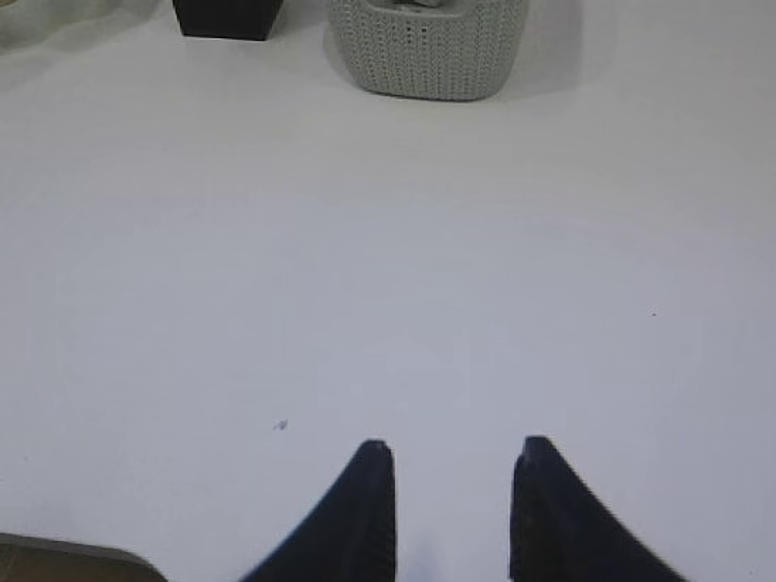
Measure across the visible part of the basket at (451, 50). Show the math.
Actual size ≈ 13.3 cm
Edge pixels: (339, 50), (516, 50)
Apparent size = 516 − 339 = 177 px
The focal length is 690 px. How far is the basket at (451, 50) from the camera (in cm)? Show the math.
Depth = focal length × actual size ÷ apparent size = 690 × 13.3 ÷ 177 = 51.8 cm
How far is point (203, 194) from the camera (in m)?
0.467
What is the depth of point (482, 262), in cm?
43.4
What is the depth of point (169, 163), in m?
0.486
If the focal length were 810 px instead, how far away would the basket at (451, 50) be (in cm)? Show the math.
Depth = focal length × actual size ÷ apparent size = 810 × 13.3 ÷ 177 = 60.9 cm
